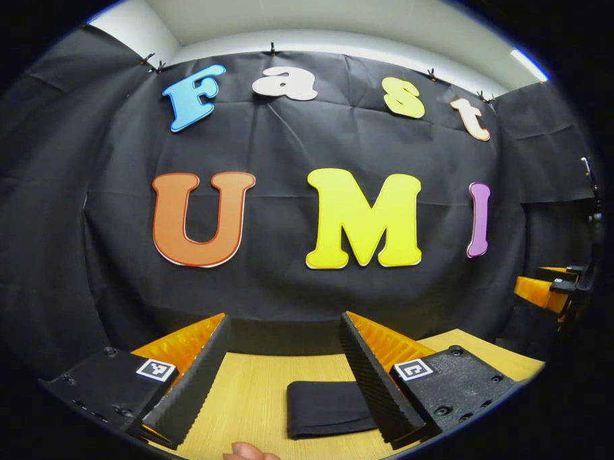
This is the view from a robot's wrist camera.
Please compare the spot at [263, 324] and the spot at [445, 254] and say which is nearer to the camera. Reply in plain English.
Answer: The spot at [263, 324] is nearer.
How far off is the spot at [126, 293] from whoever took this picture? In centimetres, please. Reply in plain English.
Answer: That's 43.9 cm.
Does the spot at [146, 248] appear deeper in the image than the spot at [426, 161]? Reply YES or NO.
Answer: NO
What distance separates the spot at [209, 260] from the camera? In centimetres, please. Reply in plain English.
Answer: About 51.0 cm.
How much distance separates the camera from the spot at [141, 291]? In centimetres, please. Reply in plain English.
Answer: 45.9 cm or so.
